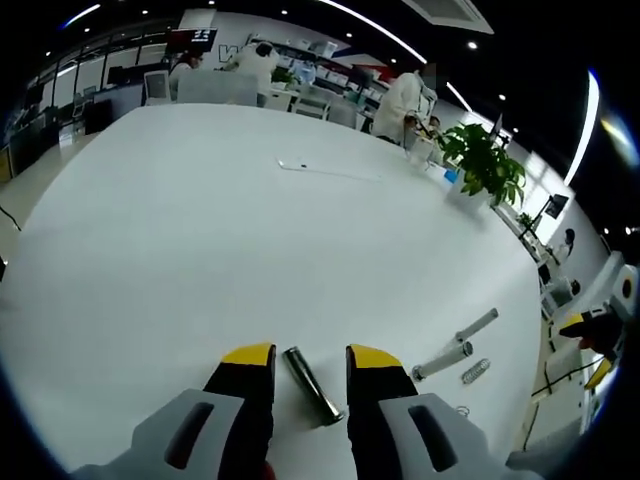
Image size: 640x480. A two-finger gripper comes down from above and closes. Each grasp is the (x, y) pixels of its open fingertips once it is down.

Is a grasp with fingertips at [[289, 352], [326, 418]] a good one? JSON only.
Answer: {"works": false, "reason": "too_narrow"}

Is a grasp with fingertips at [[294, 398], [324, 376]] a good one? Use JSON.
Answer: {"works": true}

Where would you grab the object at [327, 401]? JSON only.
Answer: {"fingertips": [[290, 399], [328, 376]]}

